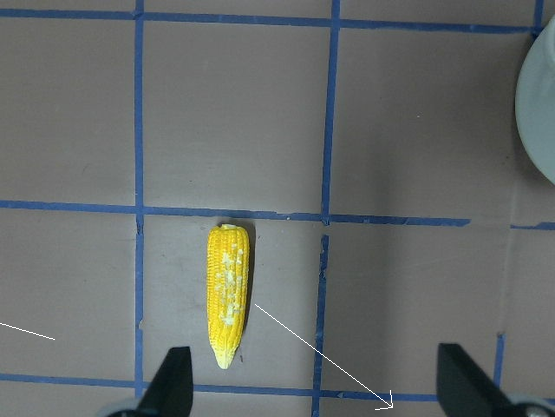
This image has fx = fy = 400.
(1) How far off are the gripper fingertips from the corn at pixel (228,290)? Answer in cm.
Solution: I estimate 33.1 centimeters.
